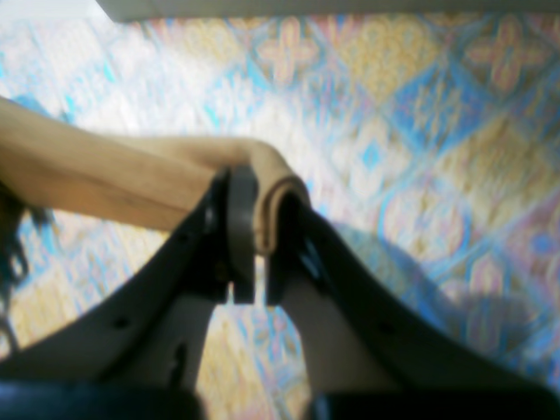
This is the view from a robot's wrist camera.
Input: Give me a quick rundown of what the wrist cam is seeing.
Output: A blurry close-up with dark gripper fingers coming up from the bottom, meeting the end of a tan, fabric-like strip that comes in from the left. Behind it is a surface with a colourful patchwork of patterned diamonds and squares. A plain greyish band runs along the top edge.
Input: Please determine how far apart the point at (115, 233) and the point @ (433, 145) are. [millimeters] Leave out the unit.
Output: 398
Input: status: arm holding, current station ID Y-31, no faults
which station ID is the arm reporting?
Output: Y-31
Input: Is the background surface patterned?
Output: Yes, it's patterned.
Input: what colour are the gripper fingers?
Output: Black
